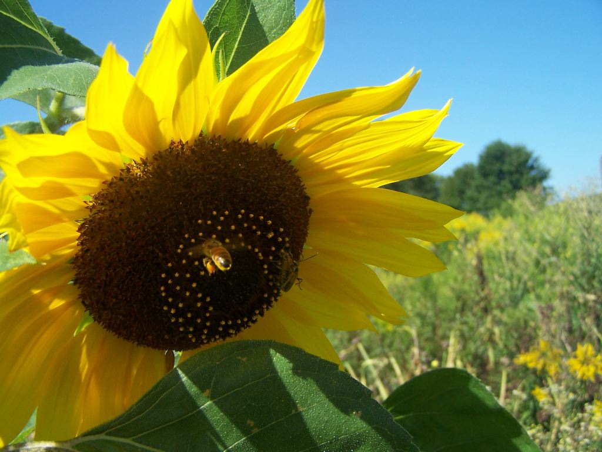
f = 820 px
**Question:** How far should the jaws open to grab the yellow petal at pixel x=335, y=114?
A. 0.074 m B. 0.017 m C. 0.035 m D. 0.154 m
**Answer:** B. 0.017 m

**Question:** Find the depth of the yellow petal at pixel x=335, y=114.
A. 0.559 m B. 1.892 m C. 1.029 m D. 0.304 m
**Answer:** D. 0.304 m

